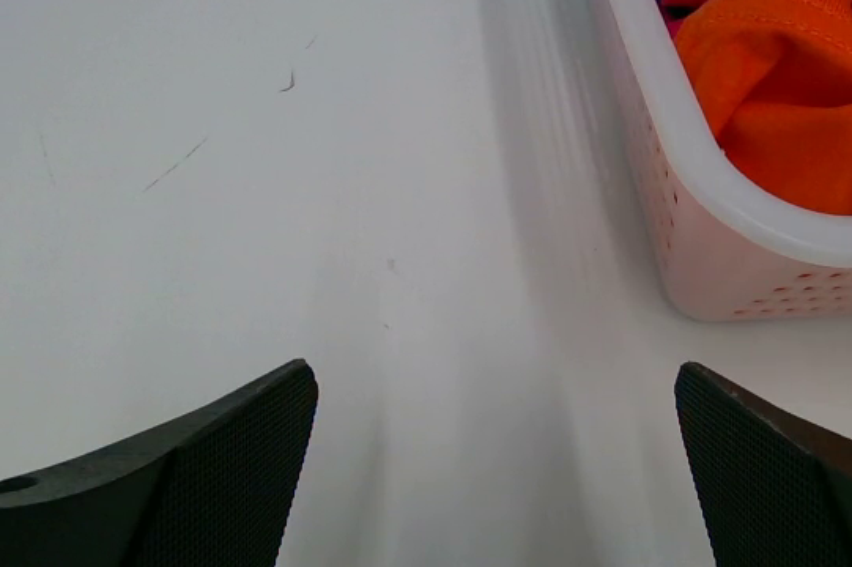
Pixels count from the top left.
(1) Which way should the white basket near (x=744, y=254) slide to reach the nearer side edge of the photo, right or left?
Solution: Right.
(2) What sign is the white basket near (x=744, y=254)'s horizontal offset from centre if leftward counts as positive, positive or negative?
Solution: Negative.
